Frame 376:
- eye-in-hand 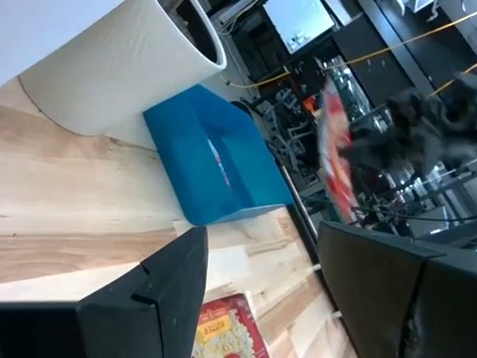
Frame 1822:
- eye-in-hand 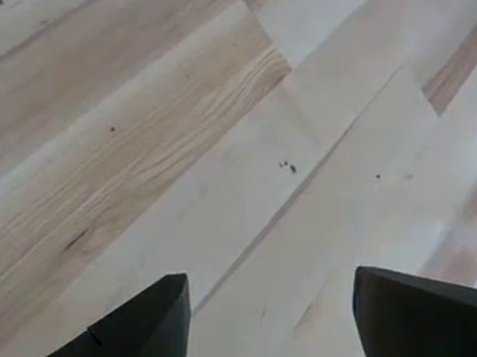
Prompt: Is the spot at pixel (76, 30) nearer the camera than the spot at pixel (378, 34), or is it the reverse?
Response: The spot at pixel (76, 30) is closest.

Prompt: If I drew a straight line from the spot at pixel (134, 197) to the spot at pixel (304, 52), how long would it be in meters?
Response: Estimated: 0.120 m.

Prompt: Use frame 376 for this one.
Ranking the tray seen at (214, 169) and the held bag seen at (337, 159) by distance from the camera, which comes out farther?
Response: It would be the held bag.

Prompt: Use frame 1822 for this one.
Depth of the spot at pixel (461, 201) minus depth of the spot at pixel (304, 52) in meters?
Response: Just about 0.055 m.

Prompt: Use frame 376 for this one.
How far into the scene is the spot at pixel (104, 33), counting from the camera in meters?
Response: Depth: 0.211 m.

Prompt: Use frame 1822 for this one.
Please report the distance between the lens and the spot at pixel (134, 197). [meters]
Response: Around 0.189 m.

